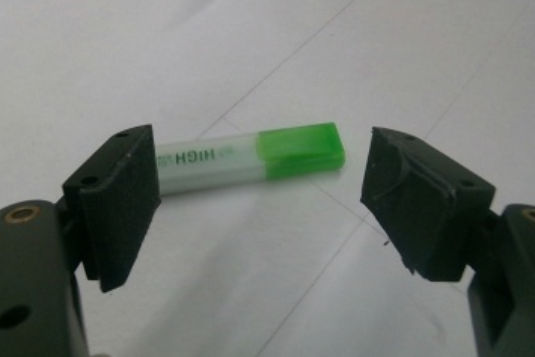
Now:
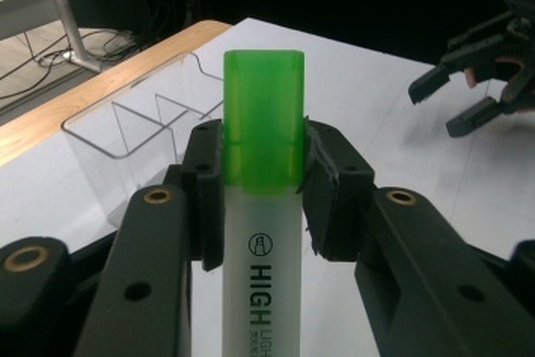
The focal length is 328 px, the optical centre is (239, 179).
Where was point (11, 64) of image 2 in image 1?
out of view
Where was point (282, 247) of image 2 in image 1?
moved
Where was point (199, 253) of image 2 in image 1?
on the gripper
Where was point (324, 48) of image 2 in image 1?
out of view
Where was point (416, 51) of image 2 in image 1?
out of view
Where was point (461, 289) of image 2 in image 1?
on the gripper
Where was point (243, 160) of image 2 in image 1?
moved
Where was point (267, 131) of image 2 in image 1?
moved
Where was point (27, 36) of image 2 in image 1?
out of view
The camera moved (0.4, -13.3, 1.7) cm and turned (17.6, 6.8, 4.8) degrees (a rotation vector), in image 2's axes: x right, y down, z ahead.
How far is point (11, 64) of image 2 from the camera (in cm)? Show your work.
Same point in image 1: out of view, so can't triangulate
Estimated depth ≈ 179.4 cm
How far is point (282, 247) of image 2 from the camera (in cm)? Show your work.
Same point in image 1: it moved, so can't triangulate
Estimated depth ≈ 10.0 cm
